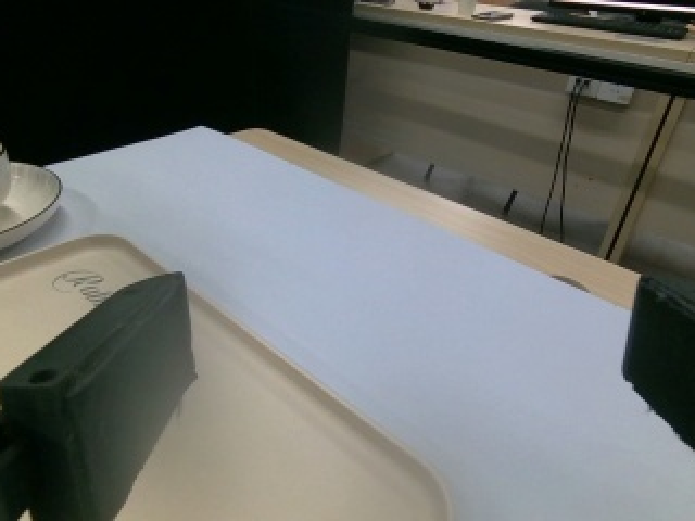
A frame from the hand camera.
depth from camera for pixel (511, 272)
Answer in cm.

42 cm.

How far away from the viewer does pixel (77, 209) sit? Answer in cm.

48 cm.

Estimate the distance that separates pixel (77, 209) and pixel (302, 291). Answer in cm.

27 cm.

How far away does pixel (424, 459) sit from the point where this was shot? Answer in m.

0.26 m.

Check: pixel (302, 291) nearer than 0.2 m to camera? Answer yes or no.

No.

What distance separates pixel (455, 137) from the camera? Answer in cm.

169 cm.

